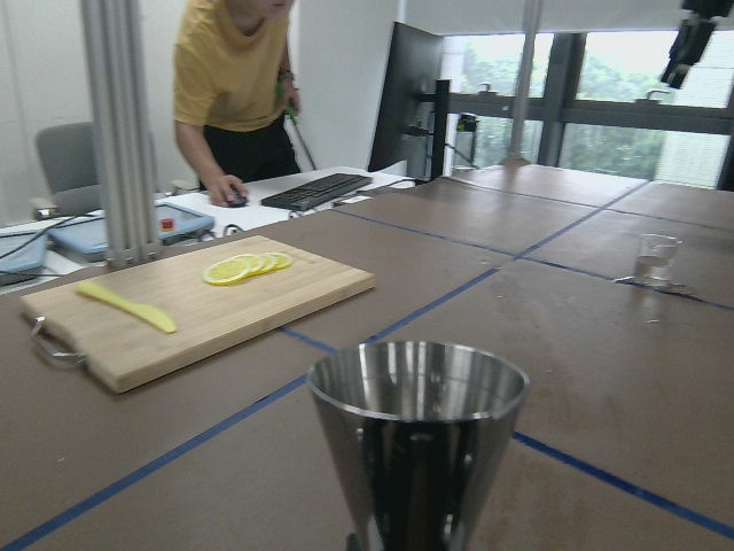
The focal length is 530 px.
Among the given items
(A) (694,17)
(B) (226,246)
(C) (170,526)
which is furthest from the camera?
(A) (694,17)

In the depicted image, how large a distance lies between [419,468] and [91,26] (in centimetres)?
65.0

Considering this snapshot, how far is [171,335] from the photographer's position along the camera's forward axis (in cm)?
51.5

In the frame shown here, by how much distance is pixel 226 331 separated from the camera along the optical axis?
0.53 m

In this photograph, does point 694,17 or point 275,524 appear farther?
point 694,17

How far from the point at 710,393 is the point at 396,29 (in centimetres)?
92.2

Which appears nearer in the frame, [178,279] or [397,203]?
[178,279]

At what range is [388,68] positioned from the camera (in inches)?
45.03

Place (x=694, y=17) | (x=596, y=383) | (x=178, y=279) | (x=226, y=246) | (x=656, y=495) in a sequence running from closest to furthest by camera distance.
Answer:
(x=656, y=495), (x=596, y=383), (x=178, y=279), (x=226, y=246), (x=694, y=17)

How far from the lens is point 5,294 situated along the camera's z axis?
63.2 centimetres

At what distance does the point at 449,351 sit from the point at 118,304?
0.45 meters

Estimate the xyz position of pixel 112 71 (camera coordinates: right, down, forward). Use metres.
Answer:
(-0.306, -0.249, 0.640)

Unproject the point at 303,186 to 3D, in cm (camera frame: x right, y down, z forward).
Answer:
(-19.4, -27.8, 161.0)

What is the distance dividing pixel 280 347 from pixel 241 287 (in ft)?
0.42

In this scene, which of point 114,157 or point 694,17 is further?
point 694,17

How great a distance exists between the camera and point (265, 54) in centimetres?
162.7

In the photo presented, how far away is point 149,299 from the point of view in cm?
59.2

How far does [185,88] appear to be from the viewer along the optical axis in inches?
60.09

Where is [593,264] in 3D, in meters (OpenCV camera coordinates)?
(0.333, -0.021, 0.786)

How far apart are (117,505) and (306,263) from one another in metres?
0.41

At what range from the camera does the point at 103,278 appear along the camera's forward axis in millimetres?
645

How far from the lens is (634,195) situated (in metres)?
1.23

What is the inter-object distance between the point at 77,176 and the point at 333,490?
7.089 feet
